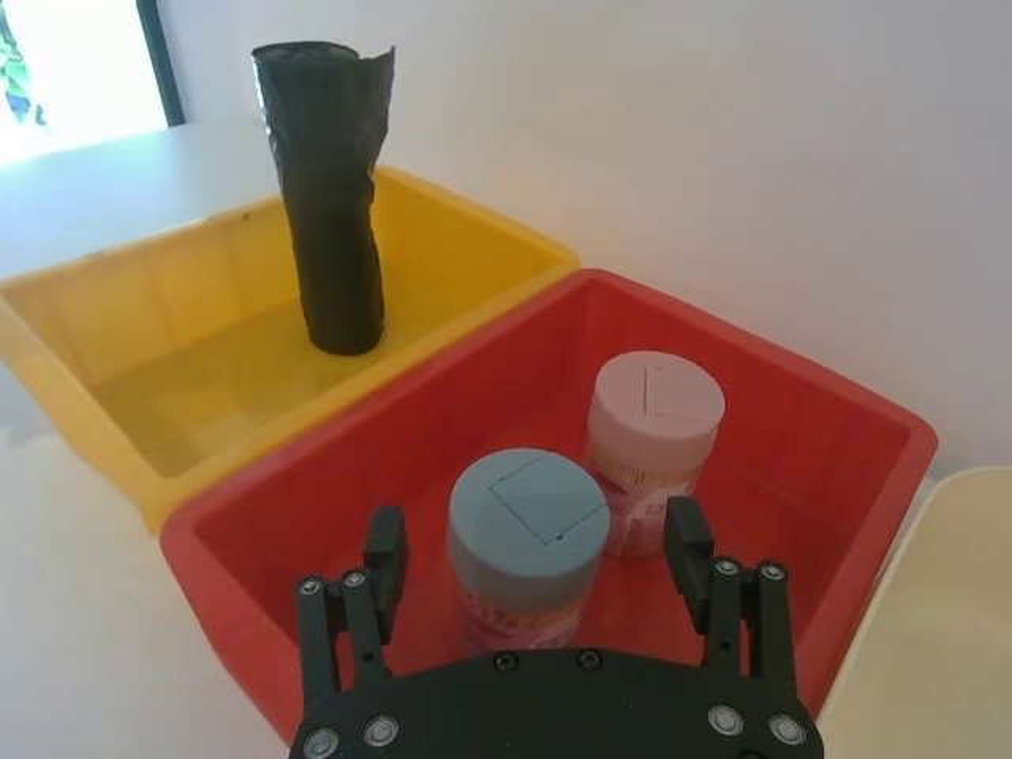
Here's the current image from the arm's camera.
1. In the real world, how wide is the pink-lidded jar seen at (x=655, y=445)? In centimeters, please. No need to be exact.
About 4 centimeters.
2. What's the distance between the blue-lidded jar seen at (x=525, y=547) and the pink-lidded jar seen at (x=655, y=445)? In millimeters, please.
Close to 69 millimeters.
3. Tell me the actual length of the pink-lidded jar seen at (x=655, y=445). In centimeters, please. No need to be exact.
Approximately 8 centimeters.
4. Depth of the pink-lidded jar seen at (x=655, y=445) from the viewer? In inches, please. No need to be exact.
Roughly 9 inches.
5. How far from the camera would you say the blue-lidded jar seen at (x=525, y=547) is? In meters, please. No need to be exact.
0.18 meters from the camera.
